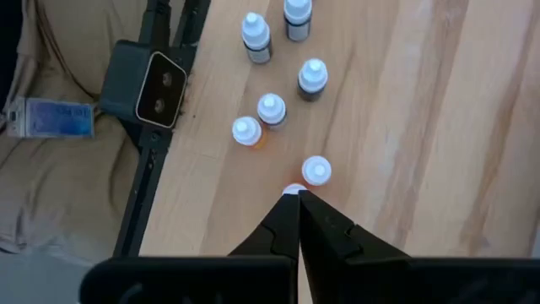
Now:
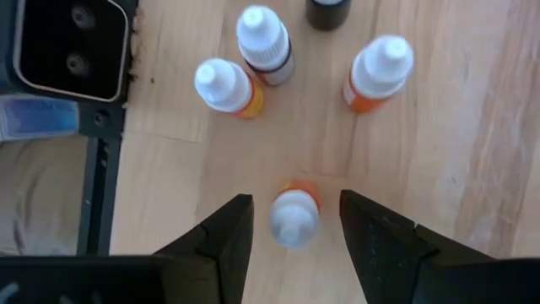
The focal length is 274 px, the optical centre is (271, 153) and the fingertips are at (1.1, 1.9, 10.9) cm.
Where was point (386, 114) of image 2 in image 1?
[339, 157]
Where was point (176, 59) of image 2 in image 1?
[212, 104]
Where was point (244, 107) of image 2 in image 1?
[256, 143]
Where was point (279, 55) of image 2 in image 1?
[279, 117]
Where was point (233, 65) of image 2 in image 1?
[254, 120]
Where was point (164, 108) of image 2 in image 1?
[199, 134]
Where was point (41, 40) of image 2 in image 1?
[148, 92]
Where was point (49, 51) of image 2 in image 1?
[149, 98]
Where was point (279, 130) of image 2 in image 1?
[273, 158]
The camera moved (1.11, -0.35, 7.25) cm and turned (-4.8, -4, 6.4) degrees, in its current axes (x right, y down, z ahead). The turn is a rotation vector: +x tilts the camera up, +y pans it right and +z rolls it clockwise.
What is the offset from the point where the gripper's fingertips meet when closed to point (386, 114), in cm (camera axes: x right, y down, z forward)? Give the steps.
Same point in image 1: (339, 157)
Lens distortion: small
Without the rotation = (339, 157) rotated by (4.8, 4, -6.4) degrees = (359, 125)
Disparity in x = 359 - 386 = -27 px
Pixels from centre = 359 - 271 = 88 px
Depth = (focal length * move right - pixels from centre * move ahead) / disparity = (274 * 1.11 - 88 * 7.25) / (-27) = (304.14 - 638) / (-27) = -333.86 / (-27) = 12.4 cm
Right of the camera = (x - centre x) * depth / focal length = (386 - 271) * 12.4 / 274 = 5.2 cm
Down from the camera = (y - centre y) * depth / focal length = (114 - 153) * 12.4 / 274 = -1.8 cm
From the fingertips = (right, down, depth) - fingertips = (5.2, -1.8, 12.4) - (1.1, 1.9, 10.9) = (4.1, -3.7, 1.5) cm
Between the fingers? no
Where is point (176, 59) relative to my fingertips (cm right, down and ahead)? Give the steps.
Same point in image 1: (212, 104)
Lens distortion: small
Without the rotation = (212, 104) rotated by (4.8, 4, -6.4) degrees = (224, 87)
Disparity in x = 224 - 176 = 48 px
Pixels from centre = 224 - 271 = -47 px
Depth = (focal length * move right - pixels from centre * move ahead) / disparity = (274 * 1.11 - (-47) * 7.25) / 48 = (304.14 - (-340.75)) / 48 = 644.89 / 48 = 13.4 cm
Right of the camera = (x - centre x) * depth / focal length = (176 - 271) * 13.4 / 274 = -4.6 cm
Down from the camera = (y - centre y) * depth / focal length = (59 - 153) * 13.4 / 274 = -4.6 cm
From the fingertips = (right, down, depth) - fingertips = (-4.6, -4.6, 13.4) - (1.1, 1.9, 10.9) = (-5.7, -6.5, 2.5) cm
Between the fingers? no
